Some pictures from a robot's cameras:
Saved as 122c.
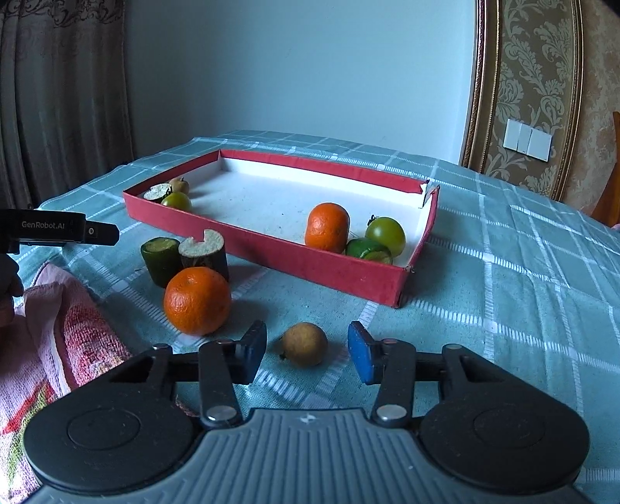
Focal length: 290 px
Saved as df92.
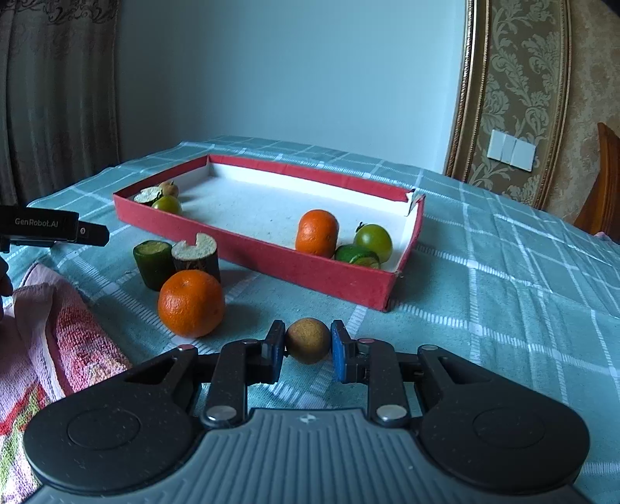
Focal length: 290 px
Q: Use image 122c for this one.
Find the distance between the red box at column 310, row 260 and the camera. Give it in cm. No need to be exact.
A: It's 21 centimeters away.
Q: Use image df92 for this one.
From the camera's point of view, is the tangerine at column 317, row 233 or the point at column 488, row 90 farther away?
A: The more distant is the point at column 488, row 90.
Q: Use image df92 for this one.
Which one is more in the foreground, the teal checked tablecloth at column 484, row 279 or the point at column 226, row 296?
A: The point at column 226, row 296, it seems.
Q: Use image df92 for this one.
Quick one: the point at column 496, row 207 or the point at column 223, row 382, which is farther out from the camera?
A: Probably the point at column 496, row 207.
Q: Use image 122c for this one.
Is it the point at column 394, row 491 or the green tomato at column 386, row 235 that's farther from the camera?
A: The green tomato at column 386, row 235 is further.
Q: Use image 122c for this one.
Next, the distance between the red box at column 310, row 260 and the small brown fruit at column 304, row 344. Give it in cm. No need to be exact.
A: Somewhere around 7 centimeters.
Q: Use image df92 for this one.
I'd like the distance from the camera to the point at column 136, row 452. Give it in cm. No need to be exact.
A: 4 centimeters or so.
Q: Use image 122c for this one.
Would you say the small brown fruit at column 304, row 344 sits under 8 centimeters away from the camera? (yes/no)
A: no
